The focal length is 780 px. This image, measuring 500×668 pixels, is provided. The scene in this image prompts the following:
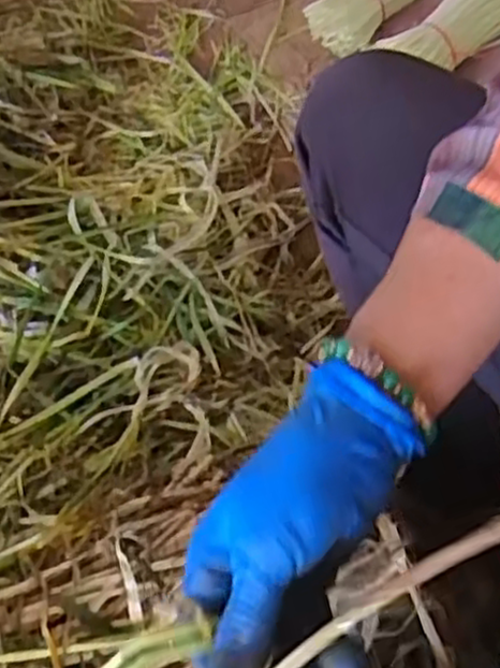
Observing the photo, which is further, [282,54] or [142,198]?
[282,54]

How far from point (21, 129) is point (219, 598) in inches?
30.32

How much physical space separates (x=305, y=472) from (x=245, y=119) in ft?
2.492

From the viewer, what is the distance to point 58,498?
62.1cm

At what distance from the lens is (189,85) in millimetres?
1035

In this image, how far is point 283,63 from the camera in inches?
40.47

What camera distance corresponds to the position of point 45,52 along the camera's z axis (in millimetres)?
1025

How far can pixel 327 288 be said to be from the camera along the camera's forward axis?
87.6 cm

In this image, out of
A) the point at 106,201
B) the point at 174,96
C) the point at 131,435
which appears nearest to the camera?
the point at 131,435

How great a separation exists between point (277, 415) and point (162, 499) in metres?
0.195

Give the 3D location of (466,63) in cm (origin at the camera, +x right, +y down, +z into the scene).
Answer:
(27.6, -34.5, 96.6)

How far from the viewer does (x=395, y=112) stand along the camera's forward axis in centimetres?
49.9

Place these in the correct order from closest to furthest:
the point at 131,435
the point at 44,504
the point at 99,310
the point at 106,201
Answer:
the point at 44,504 < the point at 131,435 < the point at 99,310 < the point at 106,201

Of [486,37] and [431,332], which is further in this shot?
[486,37]

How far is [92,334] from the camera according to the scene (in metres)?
0.781

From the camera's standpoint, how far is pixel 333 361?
1.133 feet

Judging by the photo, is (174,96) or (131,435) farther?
(174,96)

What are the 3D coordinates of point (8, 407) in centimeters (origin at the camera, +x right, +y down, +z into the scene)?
(-22.5, 6.7, 73.7)

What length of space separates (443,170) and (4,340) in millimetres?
533

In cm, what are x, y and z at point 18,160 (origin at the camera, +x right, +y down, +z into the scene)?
(-28.2, -21.2, 94.2)

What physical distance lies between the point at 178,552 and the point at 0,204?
0.562 meters

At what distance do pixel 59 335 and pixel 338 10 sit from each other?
553mm

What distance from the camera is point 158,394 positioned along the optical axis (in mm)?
716
